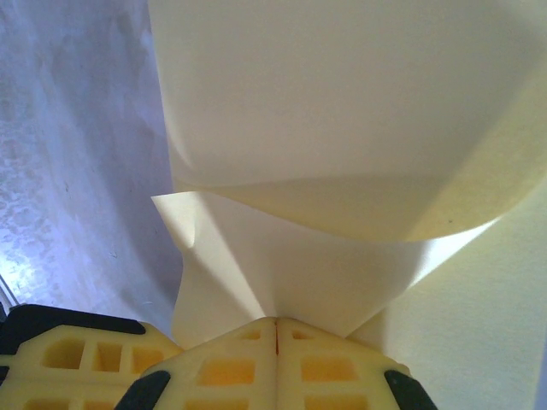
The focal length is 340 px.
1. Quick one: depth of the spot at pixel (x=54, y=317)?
approx. 10.4 centimeters
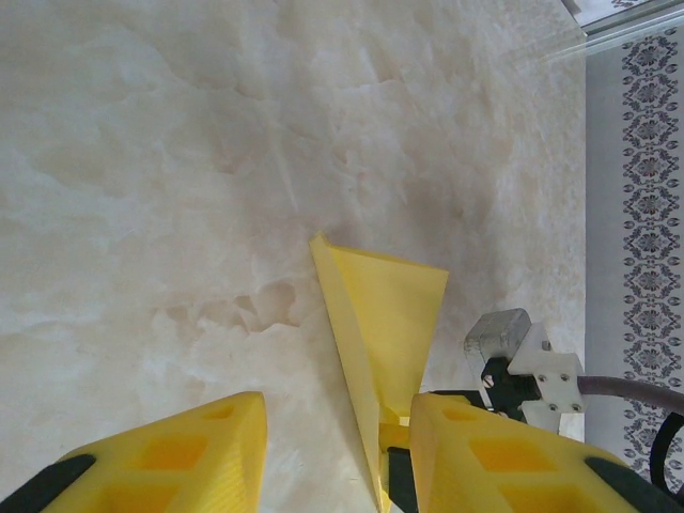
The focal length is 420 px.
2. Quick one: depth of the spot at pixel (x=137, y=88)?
approx. 18.6 centimeters
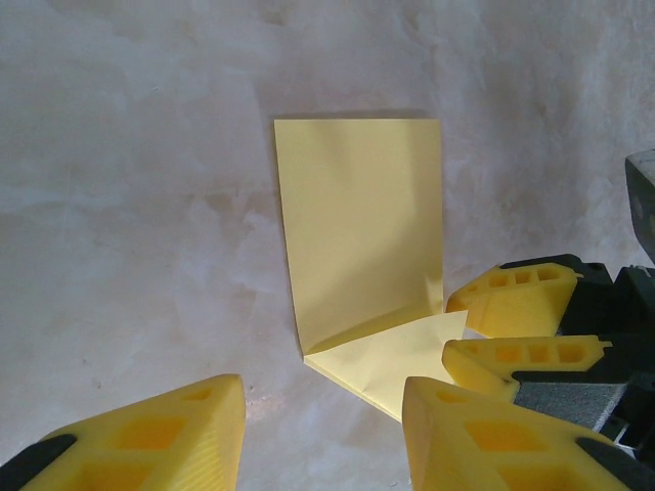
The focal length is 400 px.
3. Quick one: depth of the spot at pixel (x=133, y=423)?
approx. 7.1 centimeters
